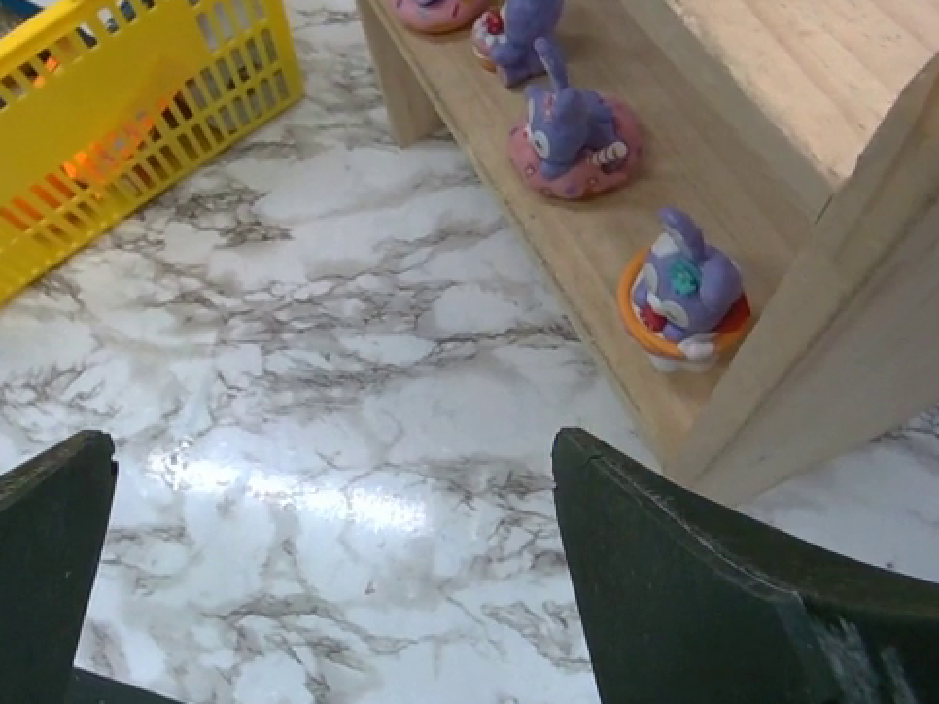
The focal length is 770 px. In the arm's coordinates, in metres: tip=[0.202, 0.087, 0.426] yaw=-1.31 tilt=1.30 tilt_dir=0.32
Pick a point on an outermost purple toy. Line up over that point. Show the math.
Outermost purple toy: pixel (685, 288)
Spot straight below the gripper: (486, 613)
Offset right in the picture ≈ 0.100 m
Offset up in the picture ≈ 0.086 m
Picture right, in the arm's axes = (cos(yaw), sin(yaw)) = (cos(-1.31), sin(-1.31)) = (0.258, -0.966)
Picture up, in the arm's axes = (-sin(yaw), cos(yaw)) = (0.966, 0.258)
Move = offset right × picture right + offset up × picture up = 0.100 × (0.258, -0.966) + 0.086 × (0.966, 0.258) = (0.109, -0.074) m
New position = tip + move = (0.202, 0.087) + (0.109, -0.074) = (0.311, 0.013) m
Distance to move = √(0.109² + (-0.074)²) = 0.132 m
Lined up before moving (within 0.02 m)? 0.132 ≥ 0.02, so no
